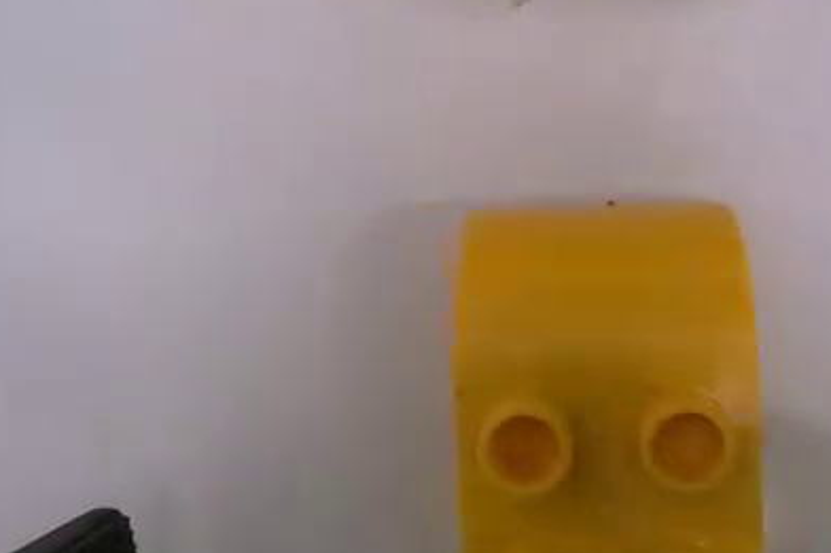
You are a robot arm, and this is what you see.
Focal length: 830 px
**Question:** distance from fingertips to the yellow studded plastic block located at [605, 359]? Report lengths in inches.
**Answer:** 1.1in.

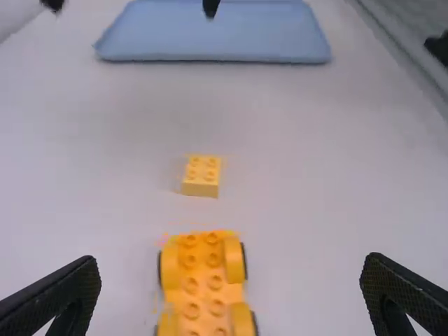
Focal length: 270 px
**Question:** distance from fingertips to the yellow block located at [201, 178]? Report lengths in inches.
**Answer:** 6.3in.

